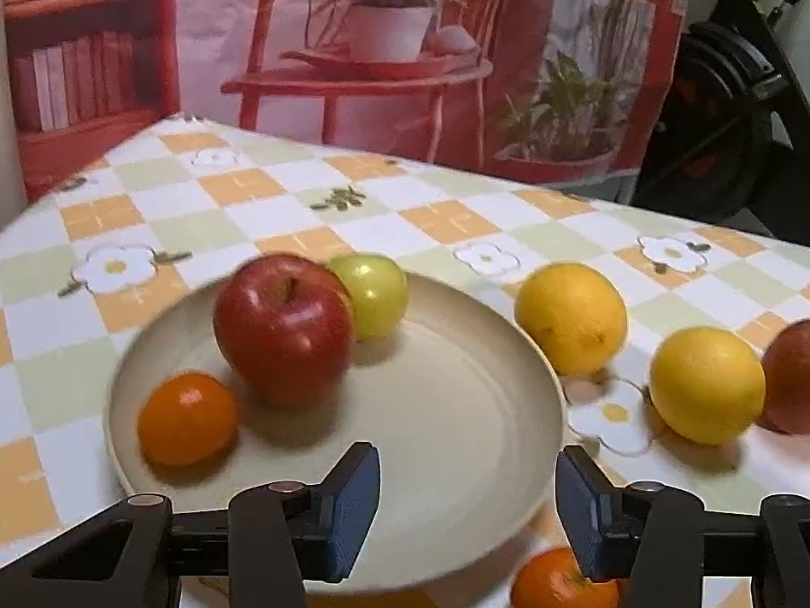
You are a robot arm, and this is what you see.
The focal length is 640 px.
**Is the red apple at (284, 328) too wide to fit in a gripper that opens to 1 inch? Answer yes or no.**
Yes

**With the beige plate at (442, 414) as the reference, is the red apple at (284, 328) to its left or right in the image?**
left

**To reach the mandarin, which way would the small green apple at (374, 293) need to slide across the image, right or left?**
left

**To head to the small green apple at (374, 293), should the mandarin move down or up in the image?**
up

